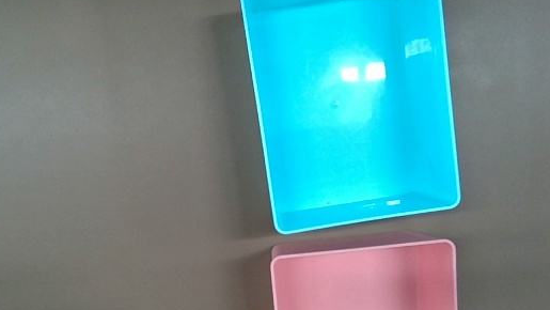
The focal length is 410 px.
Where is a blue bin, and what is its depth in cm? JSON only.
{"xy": [346, 36], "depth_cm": 60.1}
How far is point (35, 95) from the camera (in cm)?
61.8
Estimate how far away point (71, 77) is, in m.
0.61
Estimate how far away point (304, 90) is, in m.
0.61
